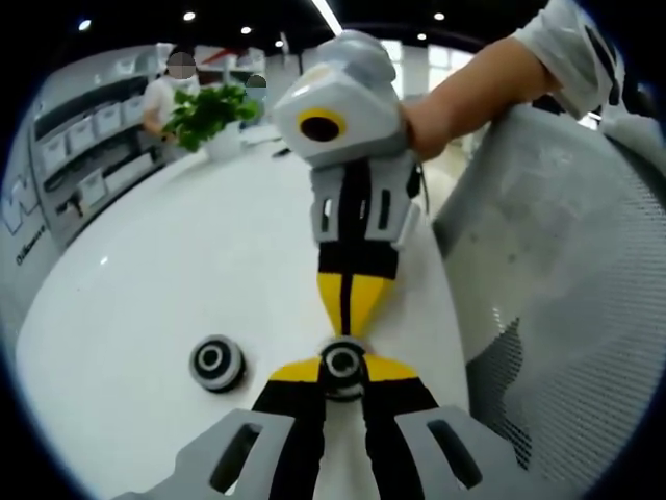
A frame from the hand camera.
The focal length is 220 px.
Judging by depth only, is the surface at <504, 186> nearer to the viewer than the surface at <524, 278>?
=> no
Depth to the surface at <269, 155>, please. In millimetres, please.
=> 597 millimetres
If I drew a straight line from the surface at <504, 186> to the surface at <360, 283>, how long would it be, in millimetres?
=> 184 millimetres
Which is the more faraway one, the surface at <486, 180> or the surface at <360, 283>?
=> the surface at <486, 180>
